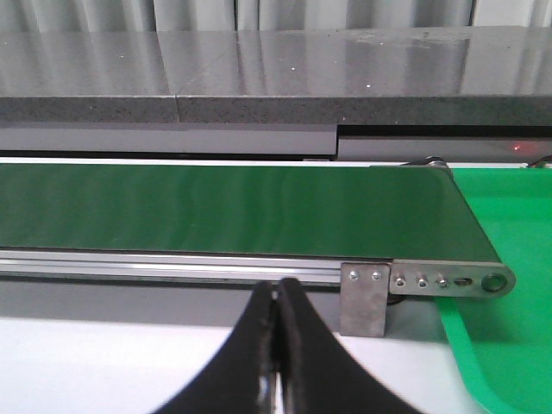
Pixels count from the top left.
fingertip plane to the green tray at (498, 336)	16.8 cm.
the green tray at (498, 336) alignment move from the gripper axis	Right by 16.5 cm and down by 14.1 cm.
